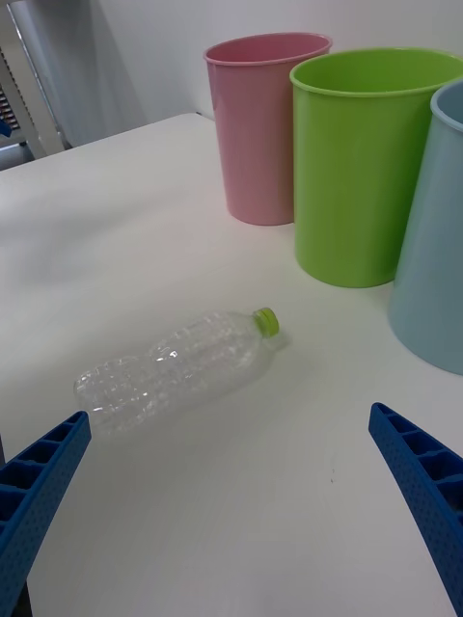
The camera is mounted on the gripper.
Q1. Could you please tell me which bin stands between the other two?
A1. The green bin stands between the pink bin and the light blue bin.

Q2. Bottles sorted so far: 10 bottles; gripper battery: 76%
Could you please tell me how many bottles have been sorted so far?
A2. 10 bottles

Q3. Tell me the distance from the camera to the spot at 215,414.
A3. It's about 36.7 centimeters away.

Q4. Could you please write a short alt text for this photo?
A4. A clear plastic bottle lies on a white table near three colourful bins, with blue gripper fingers at the edges.

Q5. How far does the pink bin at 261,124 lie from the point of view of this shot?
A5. 47.2 centimeters or so.

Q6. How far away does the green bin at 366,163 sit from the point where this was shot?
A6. Roughly 36.0 centimeters from the viewpoint.

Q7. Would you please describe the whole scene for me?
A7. A white surface holds an empty-looking transparent bottle lying on its side, with a row of pink, green and light blue bins behind it and to the right. Two dark blue gripper fingers reach in from the lower left and lower right. A pale wall is visible in the background.

